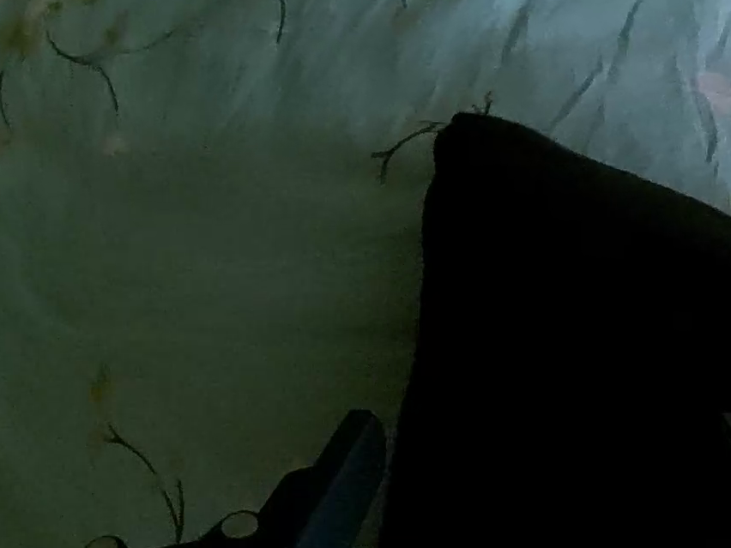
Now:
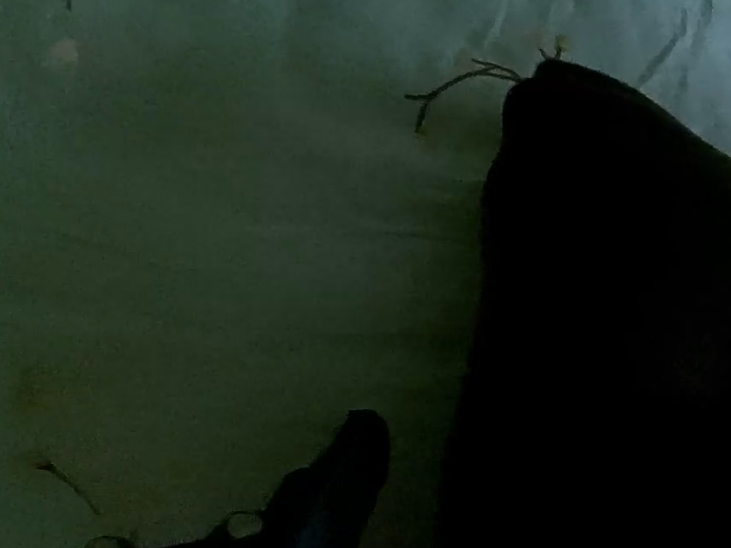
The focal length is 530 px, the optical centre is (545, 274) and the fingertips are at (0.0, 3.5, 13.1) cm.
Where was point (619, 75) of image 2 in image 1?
[532, 118]
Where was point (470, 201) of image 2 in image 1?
[423, 227]
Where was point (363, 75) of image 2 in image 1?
[334, 142]
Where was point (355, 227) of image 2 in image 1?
[340, 254]
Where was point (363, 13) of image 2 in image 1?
[331, 94]
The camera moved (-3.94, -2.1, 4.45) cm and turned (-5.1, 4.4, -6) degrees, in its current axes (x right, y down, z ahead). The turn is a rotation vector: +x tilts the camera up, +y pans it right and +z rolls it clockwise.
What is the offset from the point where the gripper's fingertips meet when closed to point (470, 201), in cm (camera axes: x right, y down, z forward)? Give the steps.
In image 1: (423, 227)
Lens distortion: small
Without the rotation = (423, 227) rotated by (5.1, -4.4, 6) degrees = (386, 162)
Parallax in x = 386 - 470 = -84 px
Pixels from centre = 386 - 545 = -159 px
Depth = (focal length * move right - pixels from centre * move ahead) / parallax = (530 * (-3.94) - (-159) * 4.45) / (-84) = (-2088.2 - (-707.55)) / (-84) = -1380.65 / (-84) = 16.4 cm
Right of the camera = (x - centre x) * depth / focal length = (470 - 545) * 16.4 / 530 = -2.3 cm
Down from the camera = (y - centre y) * depth / focal length = (201 - 274) * 16.4 / 530 = -2.3 cm
Offset = (right, down, depth) - fingertips = (-2.3, -2.3, 16.4) - (0.0, 3.5, 13.1) = (-2.3, -5.8, 3.3) cm
Between the fingers? no
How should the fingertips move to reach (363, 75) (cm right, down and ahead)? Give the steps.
In image 1: (334, 142)
Lens distortion: too large to triangulate
Depth ~ 14.7 cm
Right of the camera ~ -5.6 cm
Down from the camera ~ -6.1 cm
Offset = (right, down, depth) - fingertips = (-5.6, -6.1, 14.7) - (0.0, 3.5, 13.1) = (-5.6, -9.6, 1.6) cm
Between the fingers? no
